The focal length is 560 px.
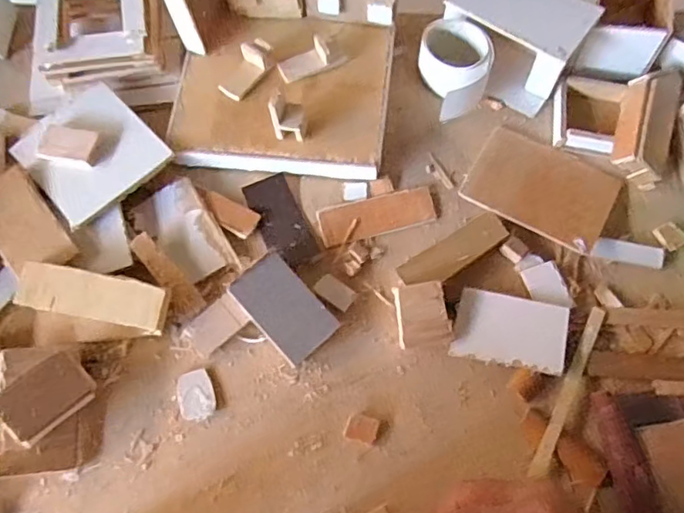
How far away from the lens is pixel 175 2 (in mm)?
428

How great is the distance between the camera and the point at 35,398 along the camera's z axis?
376 millimetres

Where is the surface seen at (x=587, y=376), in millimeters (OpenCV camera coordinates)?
(176, 86, 400)

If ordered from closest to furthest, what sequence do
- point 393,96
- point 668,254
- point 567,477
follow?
1. point 567,477
2. point 668,254
3. point 393,96

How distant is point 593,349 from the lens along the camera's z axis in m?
0.41

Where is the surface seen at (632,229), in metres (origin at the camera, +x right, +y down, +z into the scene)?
(0.232, -0.022, 0.446)

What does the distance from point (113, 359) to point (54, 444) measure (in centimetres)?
6.6

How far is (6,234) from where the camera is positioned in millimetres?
425

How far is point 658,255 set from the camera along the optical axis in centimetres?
43.1

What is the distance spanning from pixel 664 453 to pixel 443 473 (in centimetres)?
14.5

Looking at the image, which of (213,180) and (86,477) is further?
(213,180)

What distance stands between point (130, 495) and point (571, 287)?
0.35 m

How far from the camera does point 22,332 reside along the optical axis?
16.74 inches

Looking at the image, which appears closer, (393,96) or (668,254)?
(668,254)

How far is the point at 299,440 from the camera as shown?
1.289 feet

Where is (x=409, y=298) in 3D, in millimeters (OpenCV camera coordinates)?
(48, 30, 401)

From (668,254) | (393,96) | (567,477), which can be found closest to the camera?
(567,477)

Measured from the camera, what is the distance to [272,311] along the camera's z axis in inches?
16.03

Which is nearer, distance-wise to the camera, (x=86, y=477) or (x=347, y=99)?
(x=86, y=477)

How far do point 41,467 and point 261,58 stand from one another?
1.121 ft

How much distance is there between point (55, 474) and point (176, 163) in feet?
0.79

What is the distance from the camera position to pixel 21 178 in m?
0.44

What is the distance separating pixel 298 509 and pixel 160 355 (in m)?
0.15
